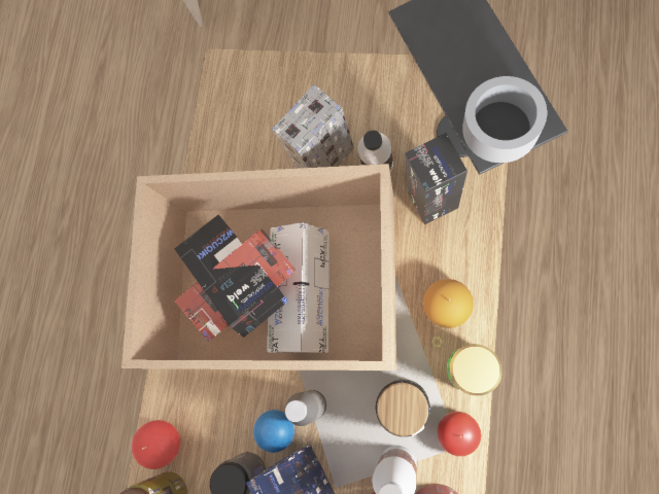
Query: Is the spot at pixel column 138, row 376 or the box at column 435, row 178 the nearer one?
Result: the box at column 435, row 178
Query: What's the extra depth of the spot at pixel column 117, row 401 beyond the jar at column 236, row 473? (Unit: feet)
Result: approx. 3.6 feet
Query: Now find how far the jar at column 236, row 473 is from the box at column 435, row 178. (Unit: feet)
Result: approx. 1.7 feet
